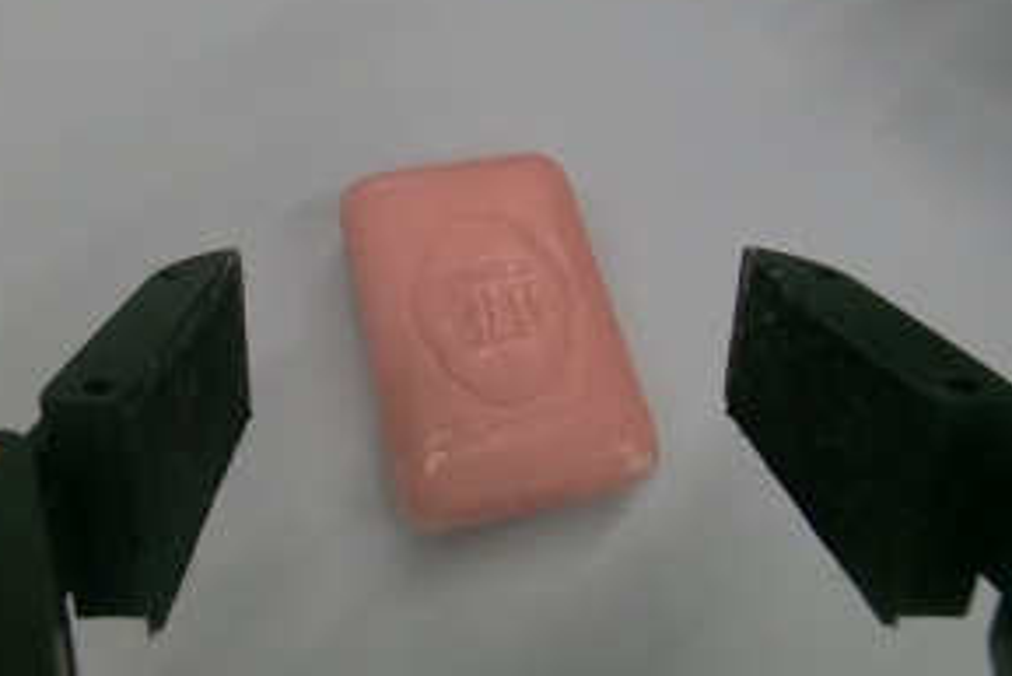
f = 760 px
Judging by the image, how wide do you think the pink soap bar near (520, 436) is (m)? Around 0.050 meters across.
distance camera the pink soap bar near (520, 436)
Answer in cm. I'd say 14.3 centimeters.
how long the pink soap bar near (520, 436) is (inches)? That's around 3.0 inches.
